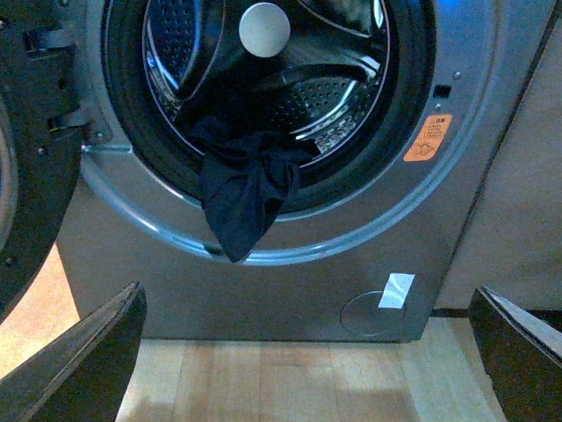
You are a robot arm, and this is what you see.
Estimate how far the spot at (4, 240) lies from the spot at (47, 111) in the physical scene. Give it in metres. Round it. about 0.14 m
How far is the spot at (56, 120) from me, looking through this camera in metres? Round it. about 0.44 m
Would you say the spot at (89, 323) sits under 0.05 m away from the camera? nope
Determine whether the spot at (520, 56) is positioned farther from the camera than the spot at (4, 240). yep
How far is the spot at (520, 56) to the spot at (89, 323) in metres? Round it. about 0.53 m
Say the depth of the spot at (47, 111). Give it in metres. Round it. about 0.41 m
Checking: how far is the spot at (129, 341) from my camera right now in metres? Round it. about 0.09 m
